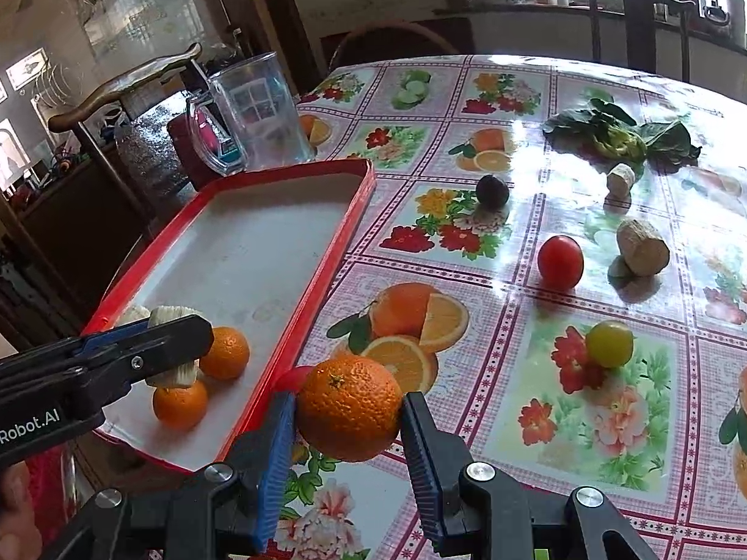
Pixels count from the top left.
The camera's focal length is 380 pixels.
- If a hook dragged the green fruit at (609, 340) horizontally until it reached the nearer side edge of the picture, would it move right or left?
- Right.
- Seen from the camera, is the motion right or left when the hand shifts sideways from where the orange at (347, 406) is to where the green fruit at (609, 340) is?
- Right.
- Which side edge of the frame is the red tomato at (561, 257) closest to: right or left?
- Right.
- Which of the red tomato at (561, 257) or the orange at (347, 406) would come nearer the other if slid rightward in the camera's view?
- The orange.
